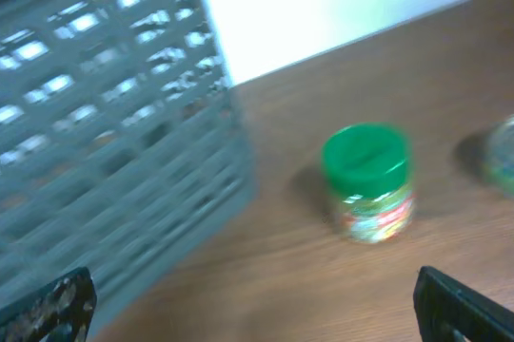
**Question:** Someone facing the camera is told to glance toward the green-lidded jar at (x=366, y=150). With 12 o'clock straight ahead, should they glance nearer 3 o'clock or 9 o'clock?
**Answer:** 9 o'clock

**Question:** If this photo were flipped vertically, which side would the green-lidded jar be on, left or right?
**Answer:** right

